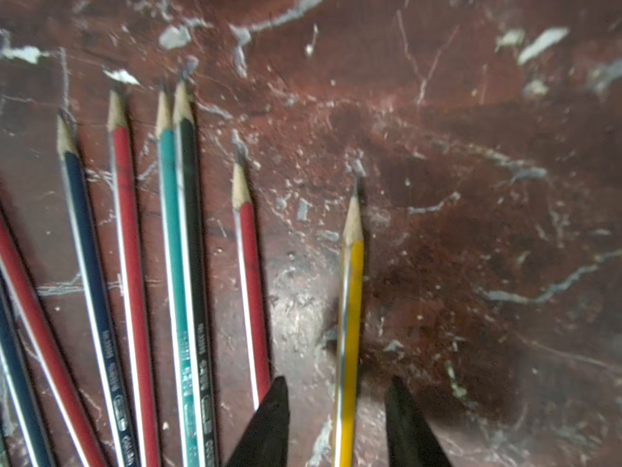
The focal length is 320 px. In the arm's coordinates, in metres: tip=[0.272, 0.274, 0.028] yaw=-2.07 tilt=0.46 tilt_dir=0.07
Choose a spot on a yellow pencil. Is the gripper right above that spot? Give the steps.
Yellow pencil: at (354, 246)
Going straight down, the gripper lands at: (348, 366)
Error right in the image ≈ 0.001 m
Error up in the image ≈ 0.039 m
Image right, in the arm's axes = (cos(yaw), sin(yaw)) = (cos(-2.07), sin(-2.07)) = (-0.479, -0.878)
Image up, in the arm's axes = (-sin(yaw), cos(yaw)) = (0.878, -0.479)
Move = error right * image right + error up * image up = 0.001 * (-0.479, -0.878) + 0.039 * (0.878, -0.479) = (0.034, -0.020) m
New position = tip + move = (0.272, 0.274) + (0.034, -0.020) = (0.306, 0.254) m
Length of the move = sqrt(0.034^2 + (-0.020)^2) = 0.039 m
Lined up (within 0.02 m)? 0.039 >= 0.02, so no
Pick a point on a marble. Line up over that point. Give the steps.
Marble: at (580, 209)
Going straight down, the gripper lands at: (348, 366)
Error right in the image ≈ 0.065 m
Error up in the image ≈ 0.052 m
Image right, in the arm's axes = (cos(yaw), sin(yaw)) = (cos(-2.07), sin(-2.07)) = (-0.479, -0.878)
Image up, in the arm's axes = (-sin(yaw), cos(yaw)) = (0.878, -0.479)
Move = error right * image right + error up * image up = 0.065 * (-0.479, -0.878) + 0.052 * (0.878, -0.479) = (0.015, -0.082) m
New position = tip + move = (0.272, 0.274) + (0.015, -0.082) = (0.287, 0.192) m
Length of the move = sqrt(0.015^2 + (-0.082)^2) = 0.083 m
Already lined up (within 0.02 m)? 0.083 >= 0.02, so no
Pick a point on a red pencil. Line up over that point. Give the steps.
Red pencil: at (121, 148)
Going straight down, the gripper lands at: (348, 366)
Error right in the image ≈ -0.088 m
Error up in the image ≈ 0.070 m
Image right, in the arm's axes = (cos(yaw), sin(yaw)) = (cos(-2.07), sin(-2.07)) = (-0.479, -0.878)
Image up, in the arm's axes = (-sin(yaw), cos(yaw)) = (0.878, -0.479)
Move = error right * image right + error up * image up = -0.088 * (-0.479, -0.878) + 0.070 * (0.878, -0.479) = (0.104, 0.044) m
New position = tip + move = (0.272, 0.274) + (0.104, 0.044) = (0.376, 0.318) m
Length of the move = sqrt(0.104^2 + 0.044^2) = 0.113 m
Already lined up (within 0.02 m)? 0.113 >= 0.02, so no
